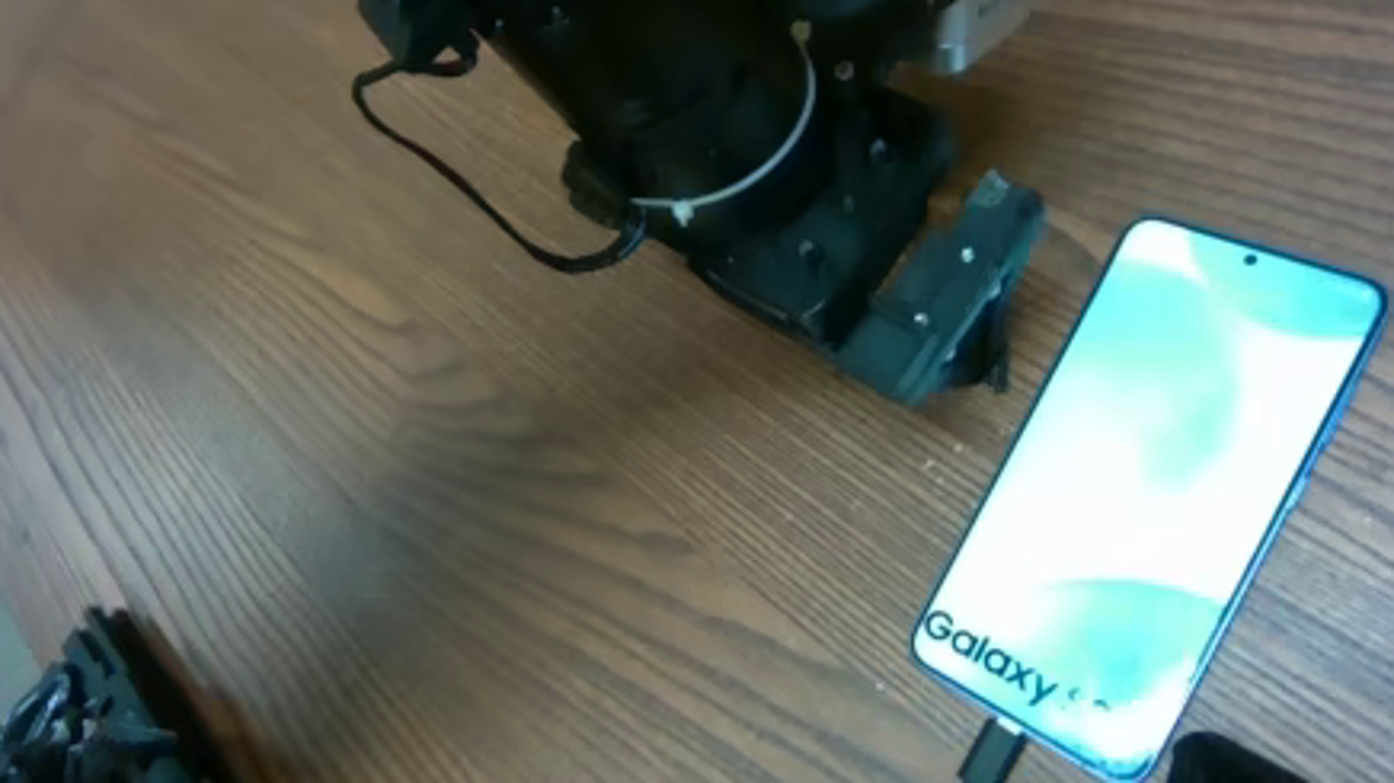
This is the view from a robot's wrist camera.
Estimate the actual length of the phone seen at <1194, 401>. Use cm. 15.8
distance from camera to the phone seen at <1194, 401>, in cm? 30.5
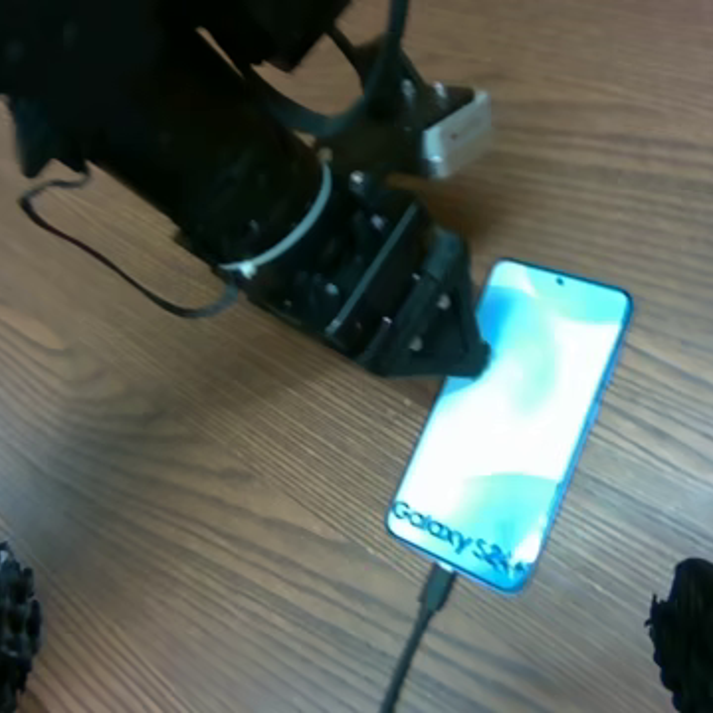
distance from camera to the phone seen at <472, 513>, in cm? 31.8
